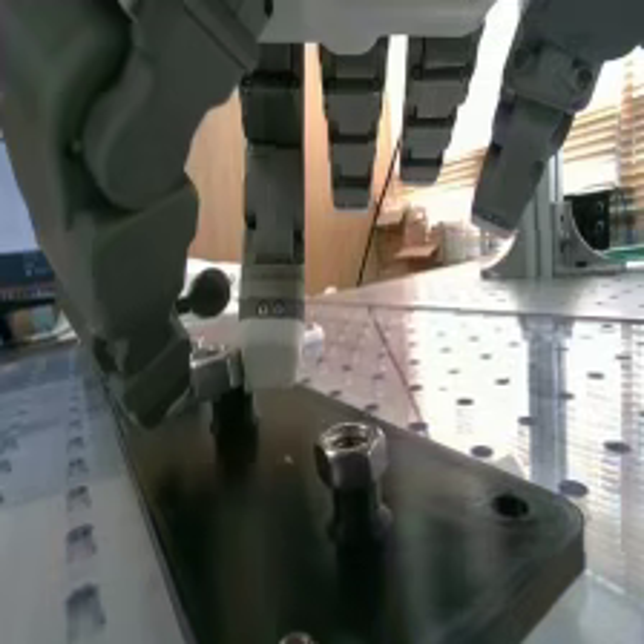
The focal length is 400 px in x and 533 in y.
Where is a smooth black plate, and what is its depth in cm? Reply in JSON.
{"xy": [248, 550], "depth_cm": 7.7}
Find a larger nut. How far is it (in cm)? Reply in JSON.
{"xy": [346, 455], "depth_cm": 7.2}
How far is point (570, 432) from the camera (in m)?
0.117
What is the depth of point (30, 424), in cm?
19.4
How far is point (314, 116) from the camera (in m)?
3.096
